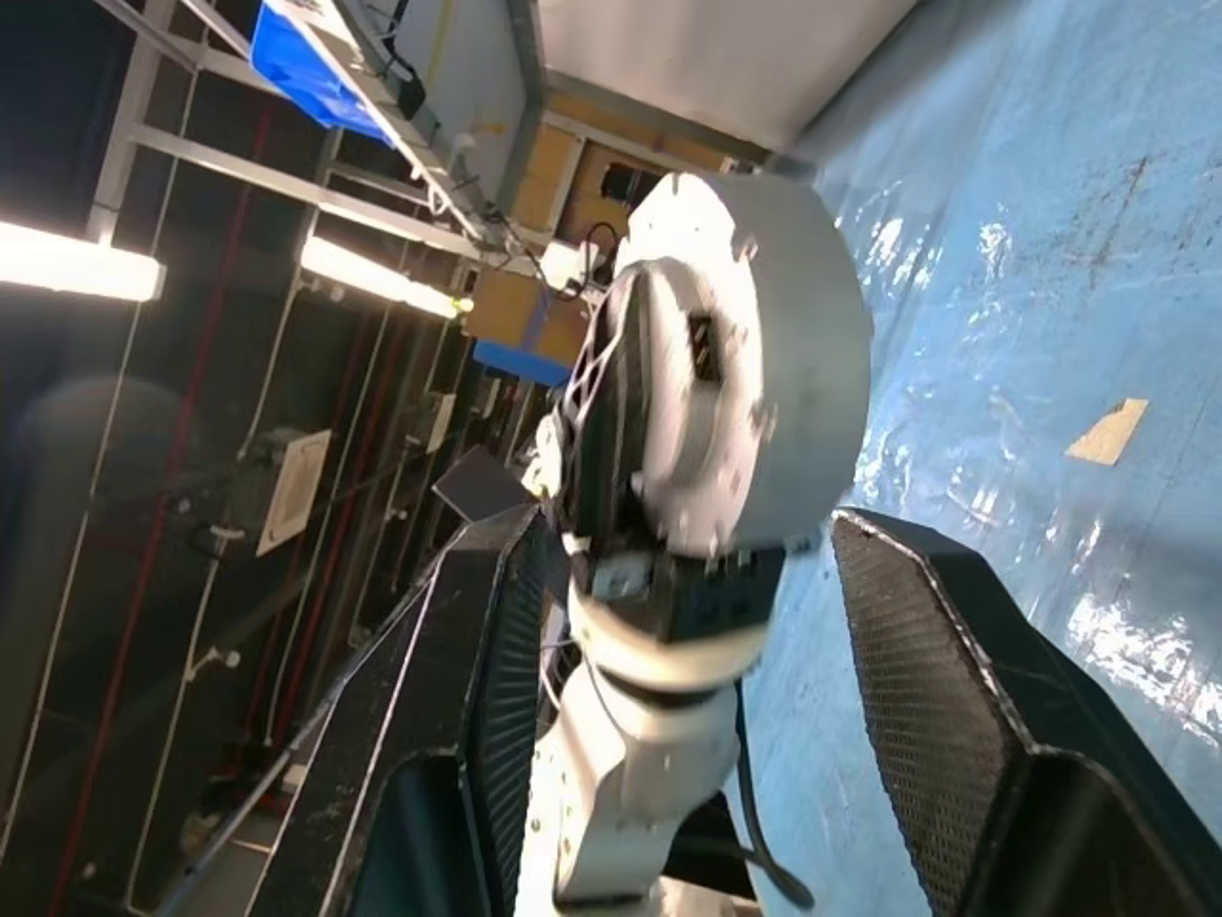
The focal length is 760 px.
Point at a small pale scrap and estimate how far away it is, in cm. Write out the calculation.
Position in the image: (1104, 440)
Edges: (1088, 459), (1146, 401)
Apparent size = √((1146 - 1088)² + (459 - 401)²) = 82 px
Actual size ≈ 2.5 cm
Depth = focal length × actual size / apparent size = 760 × 2.5 / 82 = 23.2 cm
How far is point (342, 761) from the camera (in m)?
0.06
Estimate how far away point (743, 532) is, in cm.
13.2
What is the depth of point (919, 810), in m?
0.08
